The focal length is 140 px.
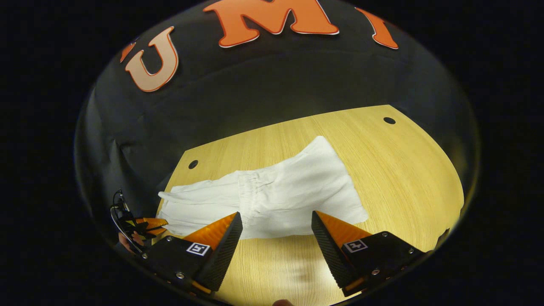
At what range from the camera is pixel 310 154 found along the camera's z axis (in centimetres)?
31.2

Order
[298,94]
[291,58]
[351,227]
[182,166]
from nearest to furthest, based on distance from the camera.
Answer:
[351,227] → [291,58] → [298,94] → [182,166]

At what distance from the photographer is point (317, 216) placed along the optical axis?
0.129m

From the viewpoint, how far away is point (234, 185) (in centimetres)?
34.3

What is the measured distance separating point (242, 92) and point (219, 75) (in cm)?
10.7

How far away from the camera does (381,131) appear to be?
0.358 metres

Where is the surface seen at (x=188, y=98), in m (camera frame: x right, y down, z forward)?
(-0.309, -0.240, 0.383)

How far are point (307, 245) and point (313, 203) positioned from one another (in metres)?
0.102

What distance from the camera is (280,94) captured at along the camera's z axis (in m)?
0.420

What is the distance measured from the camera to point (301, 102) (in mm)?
451

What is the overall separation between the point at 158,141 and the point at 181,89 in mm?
333

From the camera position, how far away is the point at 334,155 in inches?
11.15

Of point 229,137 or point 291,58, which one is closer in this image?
point 291,58

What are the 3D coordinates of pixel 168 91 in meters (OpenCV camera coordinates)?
(-0.384, -0.273, 0.334)

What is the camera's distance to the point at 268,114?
493 mm

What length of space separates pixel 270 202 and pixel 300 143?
242mm

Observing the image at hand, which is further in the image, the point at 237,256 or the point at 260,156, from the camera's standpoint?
the point at 260,156

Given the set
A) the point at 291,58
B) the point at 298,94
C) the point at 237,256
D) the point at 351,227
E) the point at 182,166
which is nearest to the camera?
the point at 351,227

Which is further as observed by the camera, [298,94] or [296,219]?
[298,94]

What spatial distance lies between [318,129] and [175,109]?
0.558 m

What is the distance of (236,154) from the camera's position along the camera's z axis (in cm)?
49.0

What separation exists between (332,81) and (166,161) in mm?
875

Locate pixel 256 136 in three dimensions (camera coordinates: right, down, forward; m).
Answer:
(-0.065, -0.089, 0.534)
